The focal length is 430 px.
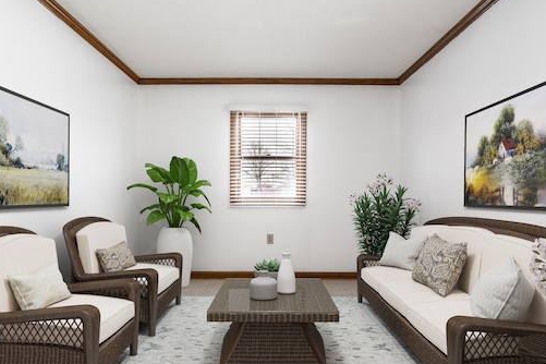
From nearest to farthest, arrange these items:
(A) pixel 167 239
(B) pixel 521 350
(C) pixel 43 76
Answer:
(B) pixel 521 350, (C) pixel 43 76, (A) pixel 167 239

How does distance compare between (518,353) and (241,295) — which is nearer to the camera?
(518,353)

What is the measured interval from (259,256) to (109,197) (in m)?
2.19

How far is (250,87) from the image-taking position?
6.21 meters

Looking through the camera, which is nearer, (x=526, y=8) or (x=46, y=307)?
(x=46, y=307)

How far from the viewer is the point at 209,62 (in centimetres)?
543

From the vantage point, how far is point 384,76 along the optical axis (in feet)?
19.9

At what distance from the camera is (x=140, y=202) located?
20.2 feet

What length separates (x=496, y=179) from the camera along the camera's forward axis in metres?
3.53

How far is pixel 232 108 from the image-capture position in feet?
20.2

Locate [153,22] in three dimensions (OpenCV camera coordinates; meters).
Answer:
(-1.14, -1.51, 4.19)

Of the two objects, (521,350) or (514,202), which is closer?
(521,350)

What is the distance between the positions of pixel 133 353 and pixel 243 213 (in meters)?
3.16

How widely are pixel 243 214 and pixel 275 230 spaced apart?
506 mm

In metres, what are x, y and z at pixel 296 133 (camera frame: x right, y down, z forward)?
(0.34, -0.69, 6.25)

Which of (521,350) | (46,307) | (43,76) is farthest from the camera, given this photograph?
(43,76)

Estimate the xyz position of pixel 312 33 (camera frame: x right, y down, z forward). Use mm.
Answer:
(394, -1490, 4434)

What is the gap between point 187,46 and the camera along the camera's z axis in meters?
4.84

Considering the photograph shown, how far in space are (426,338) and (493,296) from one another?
1.71ft

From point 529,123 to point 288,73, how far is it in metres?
3.40

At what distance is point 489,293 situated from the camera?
2400 mm

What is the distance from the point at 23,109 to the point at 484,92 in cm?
373

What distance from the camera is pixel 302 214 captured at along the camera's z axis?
6.16 meters
